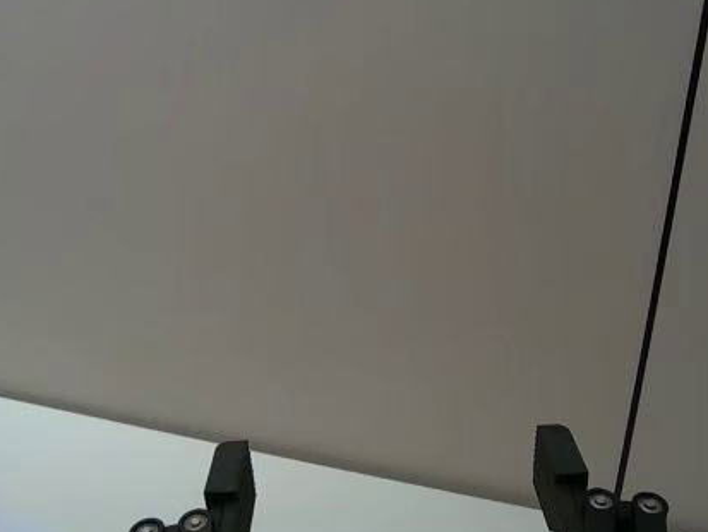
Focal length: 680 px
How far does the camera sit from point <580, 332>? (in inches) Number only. 16.9
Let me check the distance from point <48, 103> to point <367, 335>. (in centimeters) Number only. 28.6
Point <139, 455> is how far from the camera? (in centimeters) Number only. 50.1
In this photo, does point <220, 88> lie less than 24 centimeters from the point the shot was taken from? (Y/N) N
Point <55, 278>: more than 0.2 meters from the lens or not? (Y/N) Y
